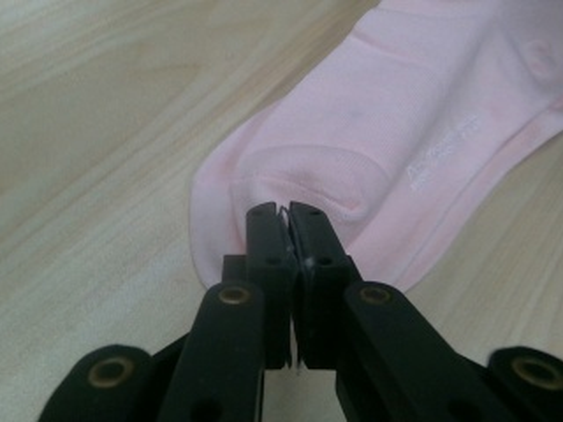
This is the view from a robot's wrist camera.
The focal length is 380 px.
Operator: From where this photo was taken, how far away is the surface at (426, 183), in millimeters?
Robot: 144
Operator: The surface at (139, 298) vs the surface at (307, 225), which is nearer the lens?
Robot: surface at (307, 225)
Operator: i need the depth for the surface at (546, 181)
Use millimeters.
Robot: 176
